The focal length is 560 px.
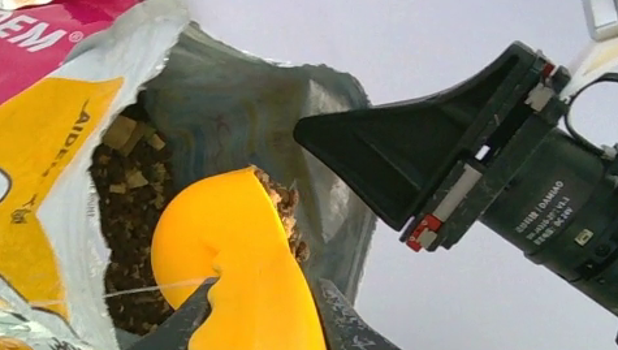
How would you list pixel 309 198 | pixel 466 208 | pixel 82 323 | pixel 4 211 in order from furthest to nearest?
pixel 309 198, pixel 466 208, pixel 4 211, pixel 82 323

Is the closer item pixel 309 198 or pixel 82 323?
pixel 82 323

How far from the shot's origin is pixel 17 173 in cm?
23.3

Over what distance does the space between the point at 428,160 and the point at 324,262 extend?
0.086 m

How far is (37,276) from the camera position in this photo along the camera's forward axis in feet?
0.718

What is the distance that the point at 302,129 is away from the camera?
0.307 meters

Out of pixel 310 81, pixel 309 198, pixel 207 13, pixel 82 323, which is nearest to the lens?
pixel 82 323

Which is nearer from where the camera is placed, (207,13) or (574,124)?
(574,124)

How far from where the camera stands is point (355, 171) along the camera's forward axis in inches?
11.78

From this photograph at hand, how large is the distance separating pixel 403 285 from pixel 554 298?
210 mm

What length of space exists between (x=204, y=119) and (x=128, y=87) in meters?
0.146

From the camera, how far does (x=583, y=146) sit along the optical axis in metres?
0.263

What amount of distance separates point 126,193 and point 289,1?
0.425 meters

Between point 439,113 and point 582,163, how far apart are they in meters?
0.066

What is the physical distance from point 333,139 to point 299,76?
38 mm

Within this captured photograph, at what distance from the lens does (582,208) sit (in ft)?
0.822

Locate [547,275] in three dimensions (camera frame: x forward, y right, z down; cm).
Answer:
(79.0, 33.1, 14.1)

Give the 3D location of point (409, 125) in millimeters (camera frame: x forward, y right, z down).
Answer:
(280, 48, -24)

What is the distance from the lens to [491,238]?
2.596 feet

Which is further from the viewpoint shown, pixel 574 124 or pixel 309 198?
pixel 574 124

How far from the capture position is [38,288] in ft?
0.719

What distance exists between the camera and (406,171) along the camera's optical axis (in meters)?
0.285

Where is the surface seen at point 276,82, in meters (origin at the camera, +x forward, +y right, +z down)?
(0.306, -0.018, -0.049)
